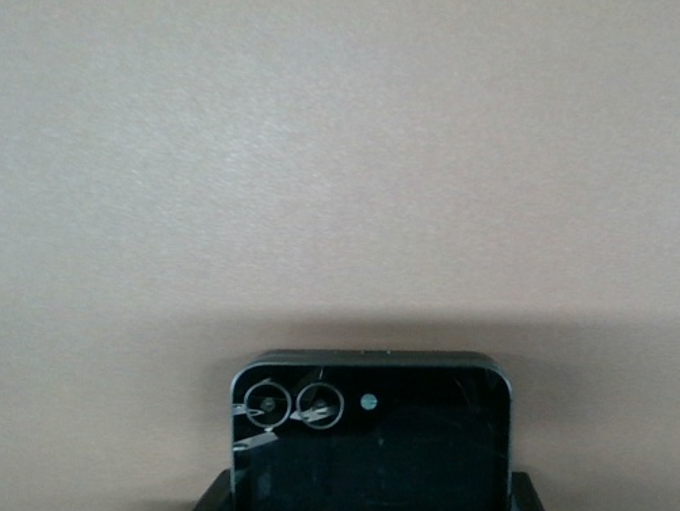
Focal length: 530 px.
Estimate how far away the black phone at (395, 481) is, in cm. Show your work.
True span ~ 6.9 cm
Opposite edges: (233, 481), (508, 481)
Span in pixels = 508 - 233 = 275 px
Depth = focal length * true span / span in pixels = 530 * 6.9 / 275 = 13.3 cm
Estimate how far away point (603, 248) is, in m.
0.151
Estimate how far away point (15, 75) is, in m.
0.136
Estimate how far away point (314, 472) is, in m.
0.131
